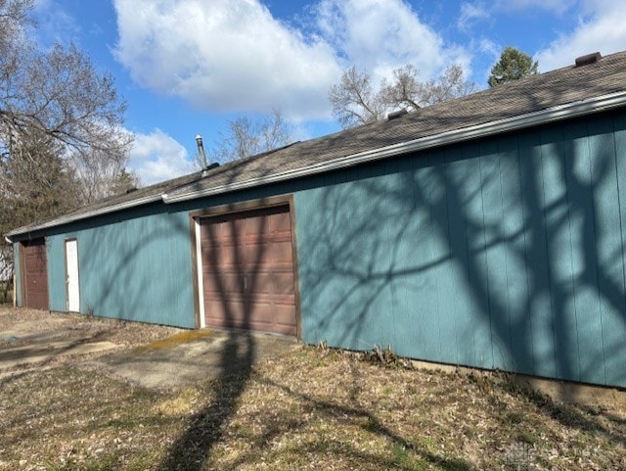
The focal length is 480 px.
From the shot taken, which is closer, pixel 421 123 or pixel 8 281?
pixel 421 123

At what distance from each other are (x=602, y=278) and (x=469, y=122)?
2.25m

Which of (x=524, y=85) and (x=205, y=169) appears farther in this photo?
(x=205, y=169)

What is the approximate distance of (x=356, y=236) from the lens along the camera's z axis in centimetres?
677

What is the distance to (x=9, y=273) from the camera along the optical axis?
21500 millimetres

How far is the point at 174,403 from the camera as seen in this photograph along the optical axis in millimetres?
5172

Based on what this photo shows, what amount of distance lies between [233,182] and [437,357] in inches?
184

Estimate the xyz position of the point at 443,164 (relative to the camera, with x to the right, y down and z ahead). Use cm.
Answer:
(155, -85, 577)

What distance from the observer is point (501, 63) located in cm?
3244

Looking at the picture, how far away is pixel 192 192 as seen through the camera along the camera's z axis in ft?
30.8

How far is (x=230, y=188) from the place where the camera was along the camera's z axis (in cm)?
855

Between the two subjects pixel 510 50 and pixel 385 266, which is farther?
pixel 510 50

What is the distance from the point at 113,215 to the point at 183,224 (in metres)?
3.17

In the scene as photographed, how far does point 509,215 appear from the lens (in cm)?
519

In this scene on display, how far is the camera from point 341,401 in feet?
16.5

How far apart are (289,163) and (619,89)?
513 cm

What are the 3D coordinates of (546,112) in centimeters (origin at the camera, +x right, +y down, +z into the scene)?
(231, -122, 479)

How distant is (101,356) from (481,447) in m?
6.39

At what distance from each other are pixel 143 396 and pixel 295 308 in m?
2.78

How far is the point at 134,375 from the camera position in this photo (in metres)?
6.64

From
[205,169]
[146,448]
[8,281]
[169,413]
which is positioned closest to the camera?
[146,448]

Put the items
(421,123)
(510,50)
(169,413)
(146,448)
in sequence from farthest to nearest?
(510,50), (421,123), (169,413), (146,448)

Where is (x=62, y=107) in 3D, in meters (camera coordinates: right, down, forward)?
(-9.12, -4.66, 17.59)
